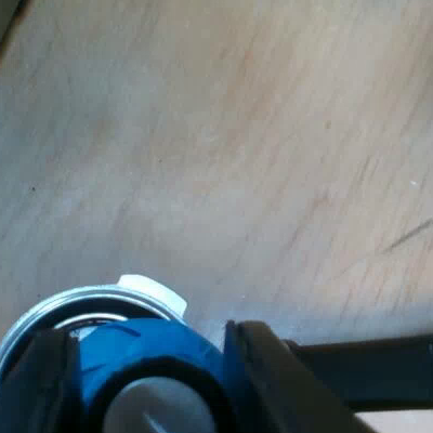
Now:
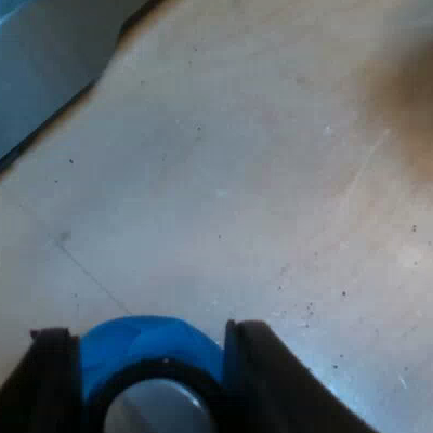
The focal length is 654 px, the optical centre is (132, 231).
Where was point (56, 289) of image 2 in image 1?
out of view
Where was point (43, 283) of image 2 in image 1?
out of view
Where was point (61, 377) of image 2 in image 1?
on the gripper
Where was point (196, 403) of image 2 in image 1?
moved
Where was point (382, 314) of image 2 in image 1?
out of view
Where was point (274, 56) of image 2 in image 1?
out of view
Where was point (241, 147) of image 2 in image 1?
out of view
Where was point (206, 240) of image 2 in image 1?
out of view
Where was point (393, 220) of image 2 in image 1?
out of view
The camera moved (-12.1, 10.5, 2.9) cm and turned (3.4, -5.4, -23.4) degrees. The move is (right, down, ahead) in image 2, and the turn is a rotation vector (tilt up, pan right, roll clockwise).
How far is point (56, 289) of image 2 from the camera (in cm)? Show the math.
In image 1: out of view, so can't triangulate
Estimated depth ≈ 18.3 cm
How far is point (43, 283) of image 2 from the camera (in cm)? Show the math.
In image 1: out of view, so can't triangulate
Estimated depth ≈ 18.3 cm
